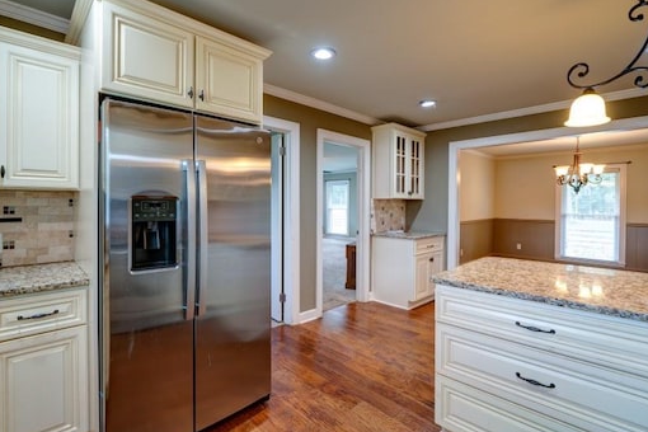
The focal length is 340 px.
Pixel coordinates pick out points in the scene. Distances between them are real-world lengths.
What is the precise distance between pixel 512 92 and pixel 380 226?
7.09ft

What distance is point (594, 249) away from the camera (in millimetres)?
6542

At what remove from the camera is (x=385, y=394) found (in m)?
2.36

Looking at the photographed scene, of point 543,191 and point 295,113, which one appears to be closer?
point 295,113

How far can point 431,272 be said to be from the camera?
14.5ft

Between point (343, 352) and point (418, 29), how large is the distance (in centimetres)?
255

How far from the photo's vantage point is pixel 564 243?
679 cm

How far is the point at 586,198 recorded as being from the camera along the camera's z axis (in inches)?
260

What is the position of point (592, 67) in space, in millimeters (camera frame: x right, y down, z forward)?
(2125, -1180, 2702)

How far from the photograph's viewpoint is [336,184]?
967 centimetres

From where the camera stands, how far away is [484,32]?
6.98 ft

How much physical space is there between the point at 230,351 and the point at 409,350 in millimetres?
1736

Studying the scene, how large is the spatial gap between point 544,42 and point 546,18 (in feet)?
1.14

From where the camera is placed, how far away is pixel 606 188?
21.1 feet

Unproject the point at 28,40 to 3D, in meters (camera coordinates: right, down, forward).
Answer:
(-1.48, -0.88, 1.62)

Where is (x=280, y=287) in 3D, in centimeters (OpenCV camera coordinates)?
(-47, 74, 355)

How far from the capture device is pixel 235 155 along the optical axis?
6.34 ft

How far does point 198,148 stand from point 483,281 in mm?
1641

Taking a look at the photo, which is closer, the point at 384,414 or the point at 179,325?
the point at 179,325

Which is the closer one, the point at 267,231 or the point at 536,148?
the point at 267,231

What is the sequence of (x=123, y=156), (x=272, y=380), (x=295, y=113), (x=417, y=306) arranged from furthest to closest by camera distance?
(x=417, y=306) → (x=295, y=113) → (x=272, y=380) → (x=123, y=156)

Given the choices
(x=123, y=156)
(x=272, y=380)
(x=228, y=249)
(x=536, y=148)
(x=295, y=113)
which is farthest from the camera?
(x=536, y=148)

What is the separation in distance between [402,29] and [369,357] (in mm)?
2496
